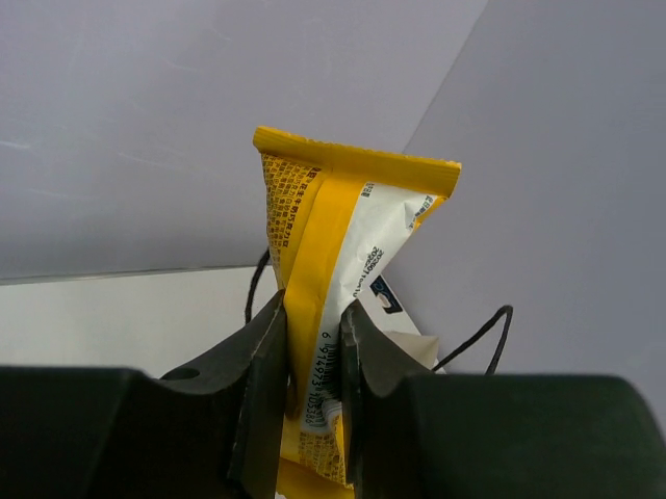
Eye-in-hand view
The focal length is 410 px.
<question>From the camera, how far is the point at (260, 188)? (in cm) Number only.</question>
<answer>53.5</answer>
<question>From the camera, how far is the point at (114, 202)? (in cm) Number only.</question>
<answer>45.6</answer>
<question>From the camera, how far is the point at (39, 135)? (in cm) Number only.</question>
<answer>37.2</answer>
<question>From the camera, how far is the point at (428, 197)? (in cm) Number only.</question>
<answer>12.3</answer>
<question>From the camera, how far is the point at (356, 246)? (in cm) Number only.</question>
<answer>11.8</answer>
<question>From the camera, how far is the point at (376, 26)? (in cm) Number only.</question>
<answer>44.1</answer>
